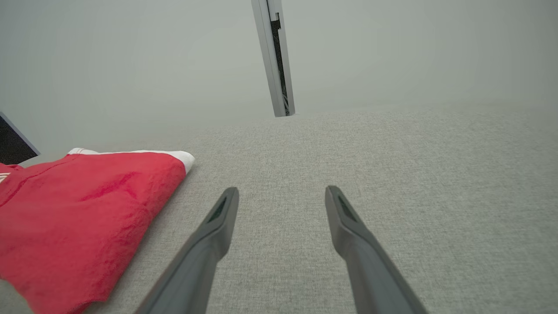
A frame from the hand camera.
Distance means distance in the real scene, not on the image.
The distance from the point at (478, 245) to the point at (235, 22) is 22.9 in.
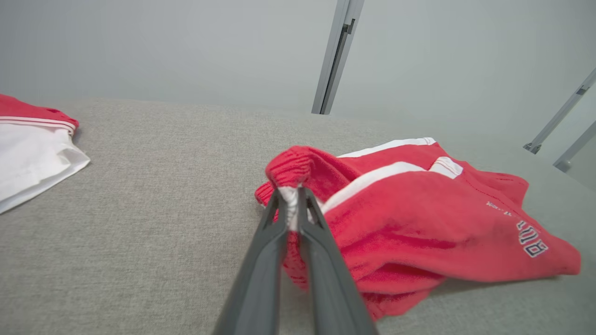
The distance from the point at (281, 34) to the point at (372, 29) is 9.2 in.
